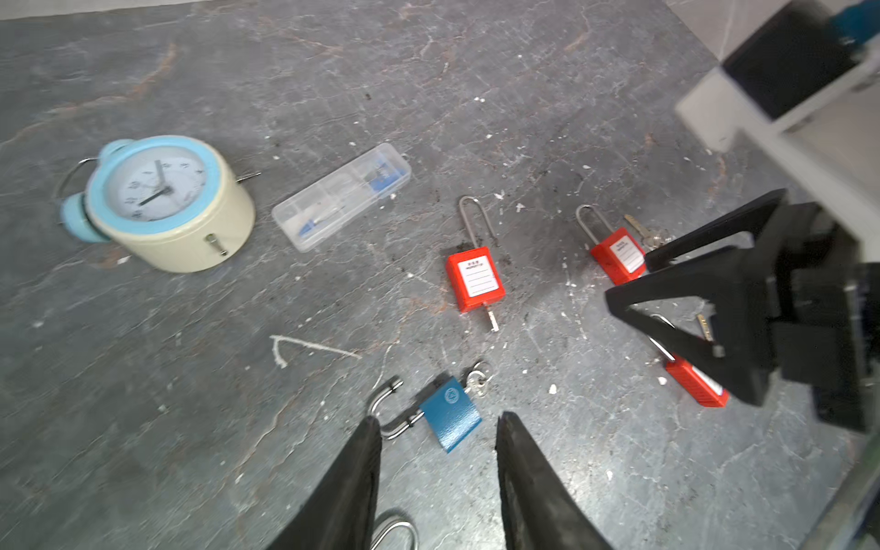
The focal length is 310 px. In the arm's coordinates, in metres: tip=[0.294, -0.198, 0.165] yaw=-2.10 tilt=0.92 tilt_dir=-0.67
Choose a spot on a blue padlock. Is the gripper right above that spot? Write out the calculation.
Blue padlock: at (447, 409)
Going straight down, the gripper lands at: (400, 427)
Gap right in the image ≈ 0.034 m
Gap up in the image ≈ 0.011 m
Image right, in the arm's axes = (cos(yaw), sin(yaw)) = (cos(-2.10), sin(-2.10)) = (-0.505, -0.863)
Image up, in the arm's axes = (-sin(yaw), cos(yaw)) = (0.863, -0.505)
Move = gap right × image right + gap up × image up = 0.034 × (-0.505, -0.863) + 0.011 × (0.863, -0.505) = (-0.008, -0.035) m
Target = tip + move = (0.294, -0.198) + (-0.008, -0.035) = (0.286, -0.233) m
Distance to move = √((-0.008)² + (-0.035)²) = 0.036 m
Lined up (within 0.02 m)? 0.036 ≥ 0.02, so no
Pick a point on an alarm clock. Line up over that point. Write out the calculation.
Alarm clock: at (163, 201)
Going straight down, the gripper lands at: (400, 427)
Gap right in the image ≈ -0.170 m
Gap up in the image ≈ 0.131 m
Image right, in the arm's axes = (cos(yaw), sin(yaw)) = (cos(-2.10), sin(-2.10)) = (-0.505, -0.863)
Image up, in the arm's axes = (-sin(yaw), cos(yaw)) = (0.863, -0.505)
Move = gap right × image right + gap up × image up = -0.170 × (-0.505, -0.863) + 0.131 × (0.863, -0.505) = (0.199, 0.081) m
Target = tip + move = (0.294, -0.198) + (0.199, 0.081) = (0.493, -0.117) m
Distance to move = √(0.199² + 0.081²) = 0.215 m
Lined up to begin with (within 0.02 m)? 0.215 ≥ 0.02, so no
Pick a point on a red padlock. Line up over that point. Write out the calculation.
Red padlock: at (618, 253)
Going straight down, the gripper lands at: (400, 427)
Gap right in the image ≈ 0.209 m
Gap up in the image ≈ 0.141 m
Image right, in the arm's axes = (cos(yaw), sin(yaw)) = (cos(-2.10), sin(-2.10)) = (-0.505, -0.863)
Image up, in the arm's axes = (-sin(yaw), cos(yaw)) = (0.863, -0.505)
Move = gap right × image right + gap up × image up = 0.209 × (-0.505, -0.863) + 0.141 × (0.863, -0.505) = (0.016, -0.252) m
Target = tip + move = (0.294, -0.198) + (0.016, -0.252) = (0.310, -0.450) m
Distance to move = √(0.016² + (-0.252)²) = 0.253 m
Lined up to begin with (within 0.02 m)? 0.253 ≥ 0.02, so no
